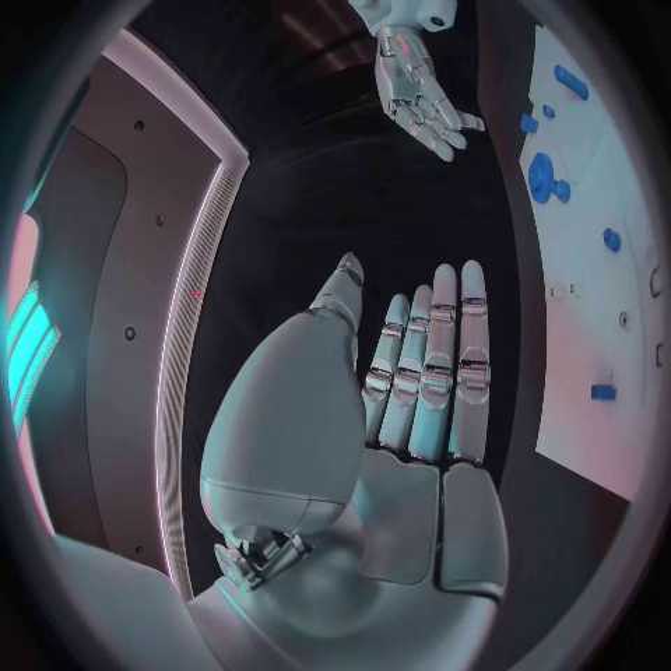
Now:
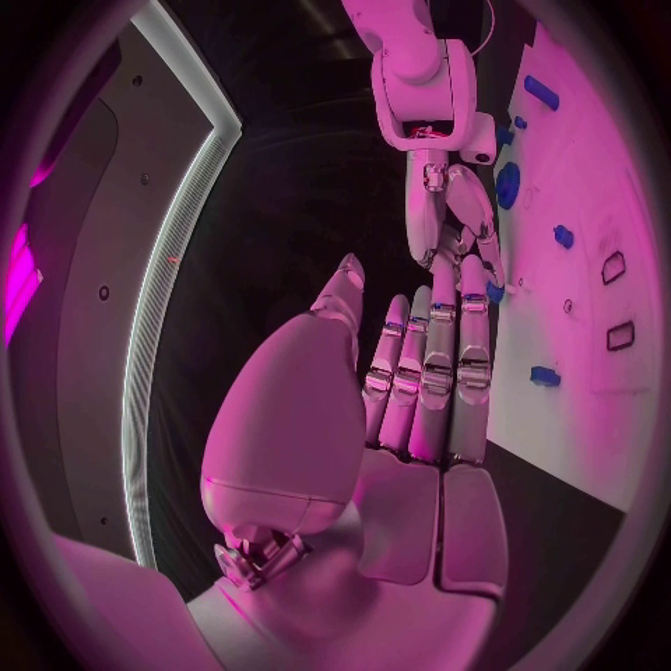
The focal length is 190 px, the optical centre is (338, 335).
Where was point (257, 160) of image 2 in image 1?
[269, 185]
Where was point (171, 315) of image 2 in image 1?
[198, 348]
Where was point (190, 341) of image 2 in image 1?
[219, 373]
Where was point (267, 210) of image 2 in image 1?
[285, 234]
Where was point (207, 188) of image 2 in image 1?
[222, 220]
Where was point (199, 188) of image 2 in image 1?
[214, 221]
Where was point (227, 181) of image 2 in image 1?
[241, 210]
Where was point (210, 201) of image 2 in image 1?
[226, 233]
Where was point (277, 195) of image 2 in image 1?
[293, 217]
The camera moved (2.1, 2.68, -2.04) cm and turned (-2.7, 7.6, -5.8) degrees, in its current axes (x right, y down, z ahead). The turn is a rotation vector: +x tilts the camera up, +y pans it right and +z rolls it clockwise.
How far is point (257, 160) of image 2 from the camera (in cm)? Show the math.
In image 1: (269, 185)
Lens distortion: too large to triangulate
Depth by eye ≈ 95.3 cm
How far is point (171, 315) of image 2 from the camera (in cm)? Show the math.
In image 1: (198, 348)
Lens distortion: too large to triangulate
Depth by eye ≈ 105.4 cm
